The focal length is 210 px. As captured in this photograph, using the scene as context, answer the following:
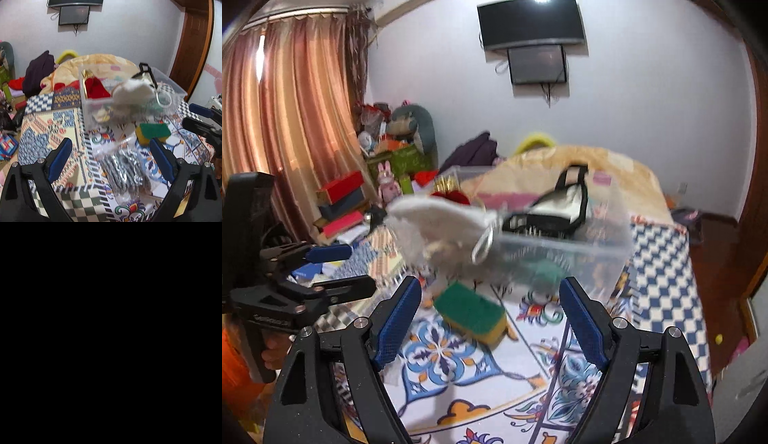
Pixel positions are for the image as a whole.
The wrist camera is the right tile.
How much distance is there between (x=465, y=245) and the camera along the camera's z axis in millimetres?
200

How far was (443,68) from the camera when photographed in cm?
136.9

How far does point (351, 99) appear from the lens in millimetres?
1460

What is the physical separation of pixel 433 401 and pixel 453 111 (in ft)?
6.074

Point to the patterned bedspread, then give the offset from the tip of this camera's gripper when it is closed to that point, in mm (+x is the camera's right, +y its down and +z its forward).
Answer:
(440, 351), offset (-45, 78, 36)

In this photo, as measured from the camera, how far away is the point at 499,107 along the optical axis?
4.757ft

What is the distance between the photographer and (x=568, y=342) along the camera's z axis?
0.154 m

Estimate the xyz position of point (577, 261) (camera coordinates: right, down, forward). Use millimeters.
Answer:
(70, 27, 155)

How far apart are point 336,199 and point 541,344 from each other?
1189mm

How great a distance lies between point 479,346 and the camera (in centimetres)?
16.6

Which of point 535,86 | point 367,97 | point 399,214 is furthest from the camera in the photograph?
point 367,97

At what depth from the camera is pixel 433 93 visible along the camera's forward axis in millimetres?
1530

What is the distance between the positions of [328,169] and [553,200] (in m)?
1.891

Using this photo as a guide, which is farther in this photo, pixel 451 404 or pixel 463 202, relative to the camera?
pixel 463 202

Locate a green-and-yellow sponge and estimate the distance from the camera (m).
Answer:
[470,314], 0.165 m

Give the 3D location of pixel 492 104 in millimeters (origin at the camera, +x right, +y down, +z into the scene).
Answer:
(31, -944, 1449)

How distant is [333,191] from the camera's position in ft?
2.942

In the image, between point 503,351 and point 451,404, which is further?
point 503,351

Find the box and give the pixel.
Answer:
[563,239]

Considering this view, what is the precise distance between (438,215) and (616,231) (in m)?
0.179
